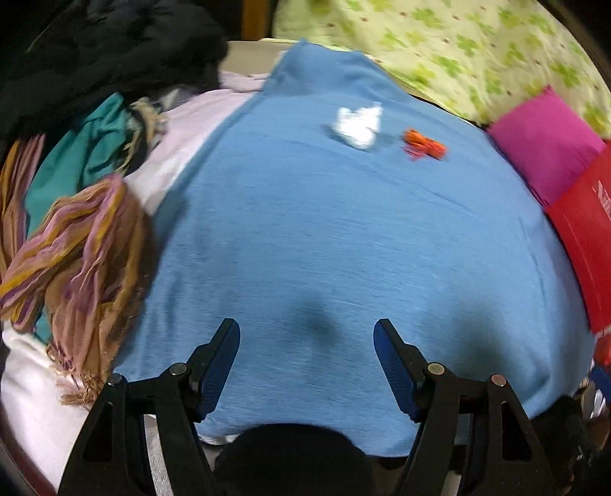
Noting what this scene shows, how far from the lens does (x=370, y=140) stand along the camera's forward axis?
0.916 ft

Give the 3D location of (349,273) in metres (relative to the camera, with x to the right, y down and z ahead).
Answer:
(0.038, 0.011, 0.200)

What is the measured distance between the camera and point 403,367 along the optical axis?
76 mm

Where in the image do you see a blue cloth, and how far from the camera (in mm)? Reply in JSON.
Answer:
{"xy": [325, 248], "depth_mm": 209}

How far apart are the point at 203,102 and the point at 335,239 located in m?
0.403

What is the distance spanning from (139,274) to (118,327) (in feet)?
0.178

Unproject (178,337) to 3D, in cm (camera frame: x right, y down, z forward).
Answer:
(-10.2, 6.2, 16.5)

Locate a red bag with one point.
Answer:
[584,244]

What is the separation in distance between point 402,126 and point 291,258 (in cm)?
35.6

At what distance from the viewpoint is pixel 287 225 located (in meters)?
0.217

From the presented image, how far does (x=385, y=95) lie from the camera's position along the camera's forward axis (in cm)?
44.0

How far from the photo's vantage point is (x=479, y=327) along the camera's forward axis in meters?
0.185

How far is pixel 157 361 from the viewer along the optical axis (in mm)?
155

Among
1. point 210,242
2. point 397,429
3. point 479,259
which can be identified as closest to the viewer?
point 397,429

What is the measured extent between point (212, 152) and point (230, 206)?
0.341 ft

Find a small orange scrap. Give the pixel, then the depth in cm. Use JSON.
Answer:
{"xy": [423, 146], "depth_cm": 30.9}

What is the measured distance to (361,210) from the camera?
0.774 ft

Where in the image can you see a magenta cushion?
(542, 145)

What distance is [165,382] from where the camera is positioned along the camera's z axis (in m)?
0.062

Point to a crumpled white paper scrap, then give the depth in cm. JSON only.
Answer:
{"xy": [358, 127], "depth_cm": 26.6}

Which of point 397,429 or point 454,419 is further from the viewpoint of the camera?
point 397,429

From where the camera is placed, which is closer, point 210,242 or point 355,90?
point 210,242
